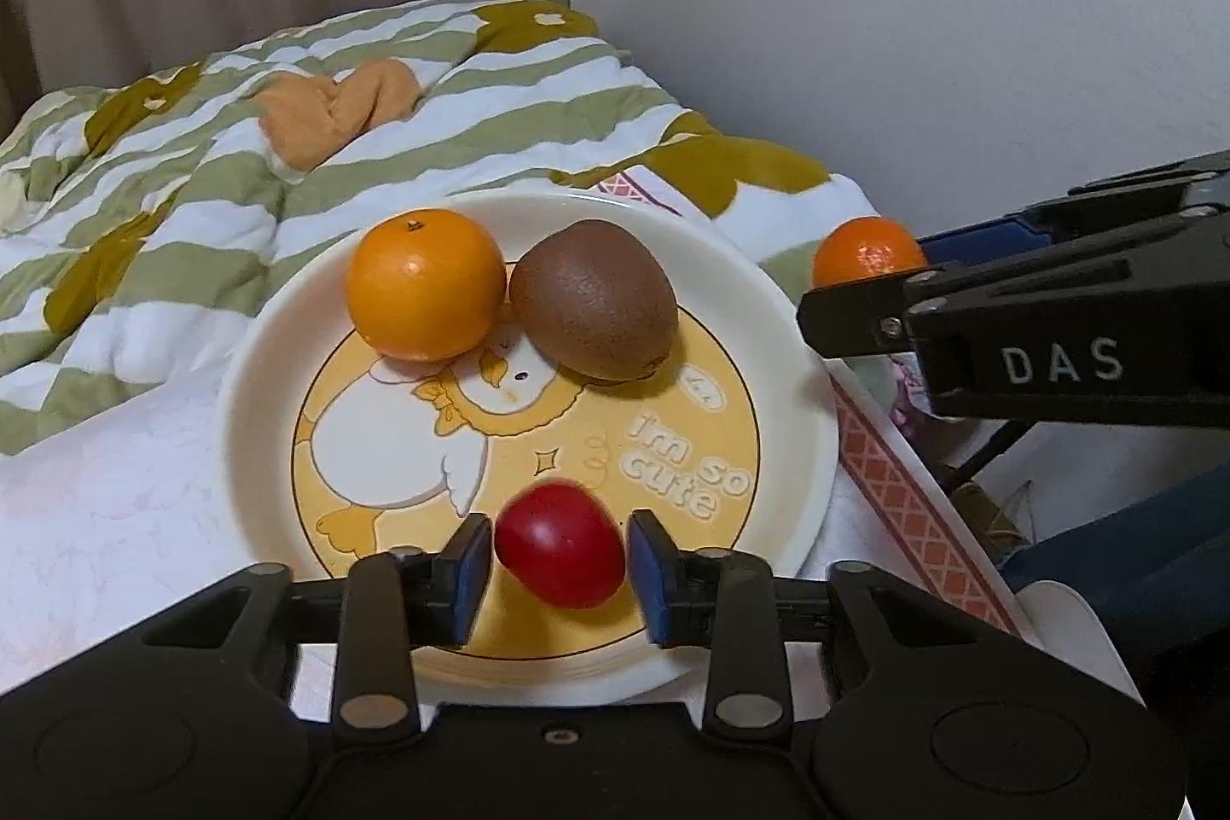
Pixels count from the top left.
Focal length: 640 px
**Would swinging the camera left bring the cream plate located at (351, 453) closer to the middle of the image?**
Yes

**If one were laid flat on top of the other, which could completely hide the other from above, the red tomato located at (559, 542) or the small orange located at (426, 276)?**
The small orange

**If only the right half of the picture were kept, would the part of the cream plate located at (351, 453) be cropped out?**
Yes

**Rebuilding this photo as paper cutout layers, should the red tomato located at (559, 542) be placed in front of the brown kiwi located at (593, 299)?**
Yes

